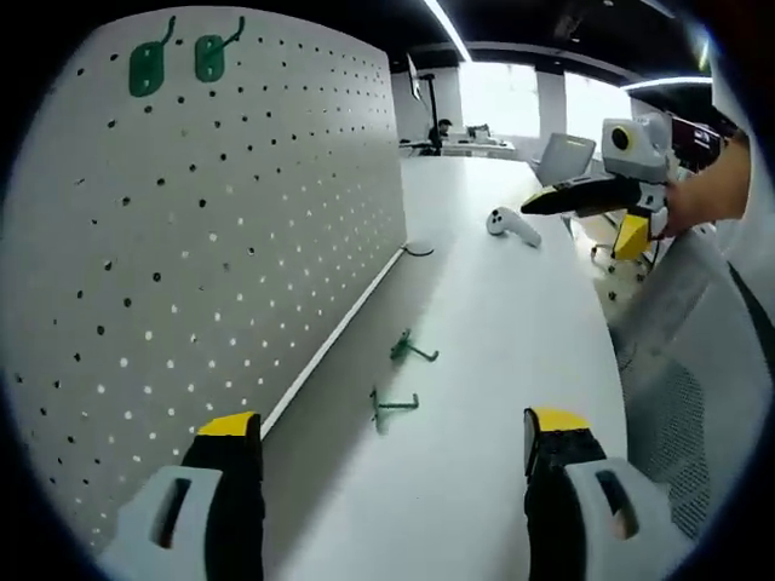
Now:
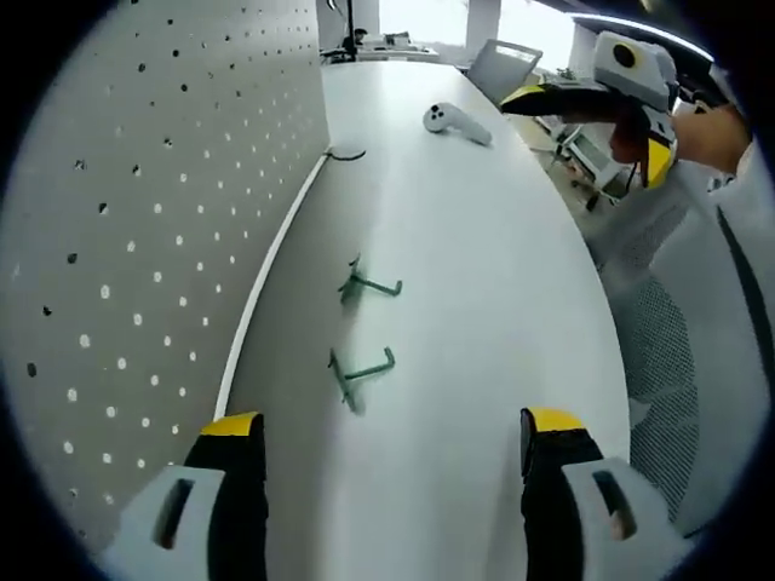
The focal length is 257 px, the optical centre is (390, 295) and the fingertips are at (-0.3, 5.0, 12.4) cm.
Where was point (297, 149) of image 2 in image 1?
[372, 236]
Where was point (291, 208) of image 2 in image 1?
[362, 295]
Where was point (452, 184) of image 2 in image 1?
[498, 282]
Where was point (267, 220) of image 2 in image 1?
[337, 301]
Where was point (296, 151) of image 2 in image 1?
[370, 238]
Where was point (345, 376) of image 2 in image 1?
[379, 405]
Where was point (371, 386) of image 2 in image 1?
[397, 418]
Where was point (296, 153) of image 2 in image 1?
[370, 239]
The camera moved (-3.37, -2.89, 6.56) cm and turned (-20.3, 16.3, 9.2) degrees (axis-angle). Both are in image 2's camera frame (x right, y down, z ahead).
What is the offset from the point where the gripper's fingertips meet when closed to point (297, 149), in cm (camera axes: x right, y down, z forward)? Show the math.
In image 1: (372, 236)
Lens distortion: too large to triangulate
Depth ≈ 24.0 cm
Right of the camera ≈ -10.5 cm
Down from the camera ≈ -16.4 cm
From the fingertips = (right, down, depth) - fingertips = (-10.5, -16.4, 24.0) - (-0.3, 5.0, 12.4) = (-10.2, -21.4, 11.6) cm
Would closing now pinch that exact spot? no
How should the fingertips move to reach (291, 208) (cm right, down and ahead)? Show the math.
In image 1: (362, 295)
Lens distortion: too large to triangulate
Depth ≈ 25.6 cm
Right of the camera ≈ -11.0 cm
Down from the camera ≈ -9.6 cm
From the fingertips = (right, down, depth) - fingertips = (-11.0, -9.6, 25.6) - (-0.3, 5.0, 12.4) = (-10.7, -14.6, 13.2) cm
Would closing now pinch that exact spot? no
